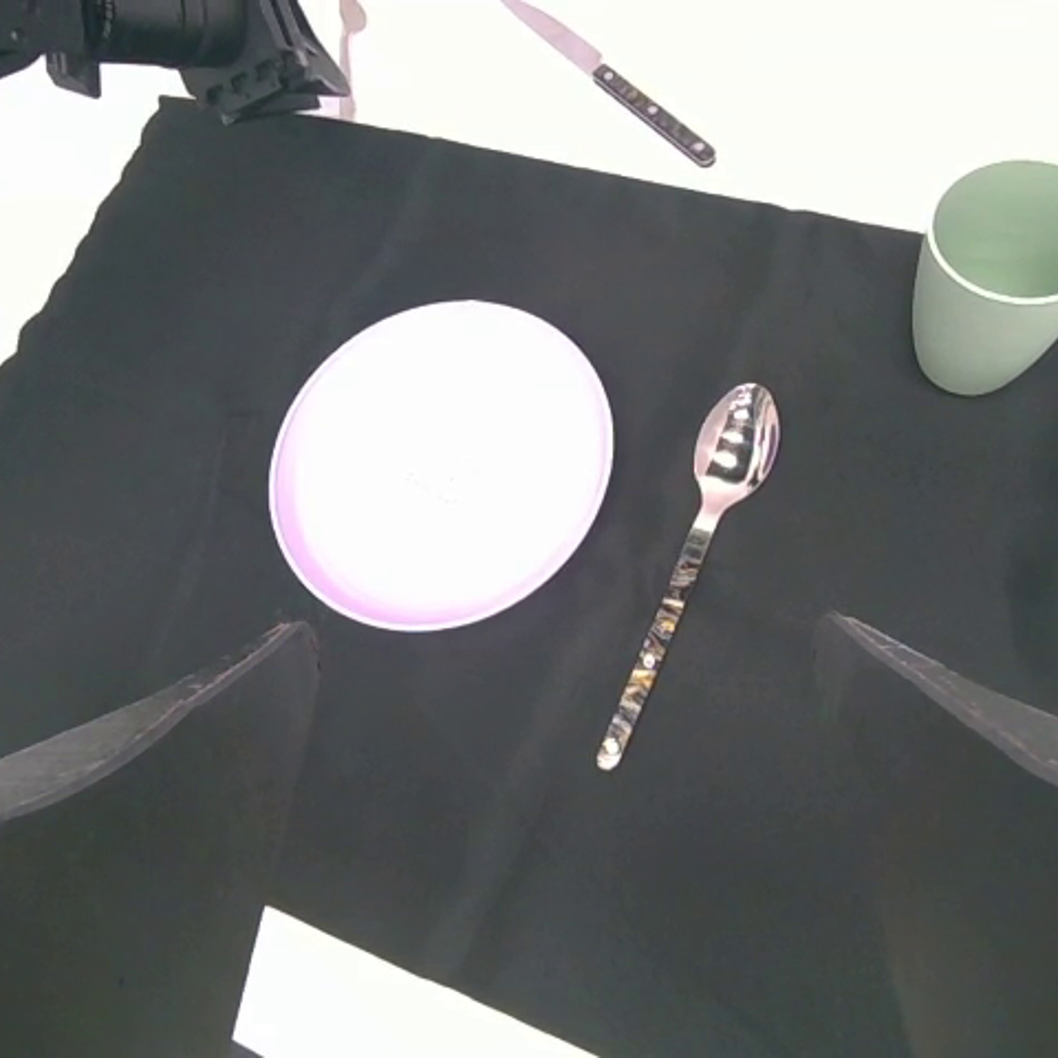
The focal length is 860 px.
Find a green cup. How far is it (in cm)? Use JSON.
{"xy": [1021, 241], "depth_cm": 40.7}
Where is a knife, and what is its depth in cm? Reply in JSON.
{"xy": [565, 42], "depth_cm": 60.0}
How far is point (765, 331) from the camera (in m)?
0.487
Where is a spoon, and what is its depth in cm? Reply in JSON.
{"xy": [737, 441], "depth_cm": 44.5}
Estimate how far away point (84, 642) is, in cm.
50.8
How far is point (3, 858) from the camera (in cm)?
6.9
